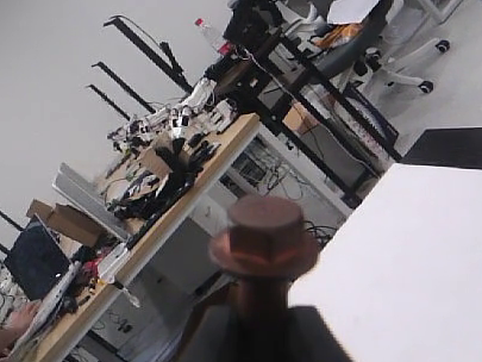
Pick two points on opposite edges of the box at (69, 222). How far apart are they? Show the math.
Real span: about 28.8 cm
Edge pixels: (31, 203), (99, 237)
Span in the image = sqrt((99 - 31)^2 + (237 - 203)^2) = 76 px
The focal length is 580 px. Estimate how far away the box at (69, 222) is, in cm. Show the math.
Depth = focal length * real span / span in the image = 580 * 28.8 / 76 = 219.8 cm
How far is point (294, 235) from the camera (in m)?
0.097
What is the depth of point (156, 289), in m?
3.700
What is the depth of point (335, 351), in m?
0.097
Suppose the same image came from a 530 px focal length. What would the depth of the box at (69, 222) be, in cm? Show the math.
Depth = focal length * real span / span in the image = 530 * 28.8 / 76 = 200.8 cm
